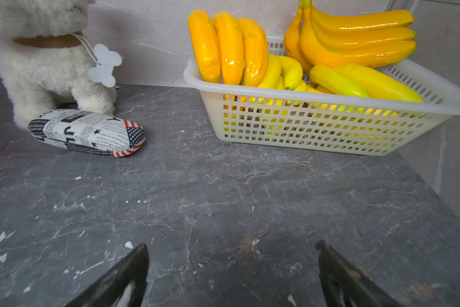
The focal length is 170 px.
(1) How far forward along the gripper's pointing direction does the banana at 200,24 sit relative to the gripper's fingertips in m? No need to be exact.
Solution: 0.20 m
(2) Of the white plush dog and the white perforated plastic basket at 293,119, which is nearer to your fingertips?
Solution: the white perforated plastic basket
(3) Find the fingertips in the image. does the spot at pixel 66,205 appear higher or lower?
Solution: higher
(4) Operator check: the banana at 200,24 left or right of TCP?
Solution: left
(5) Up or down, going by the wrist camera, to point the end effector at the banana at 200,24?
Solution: up
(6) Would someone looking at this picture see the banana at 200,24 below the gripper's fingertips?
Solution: no
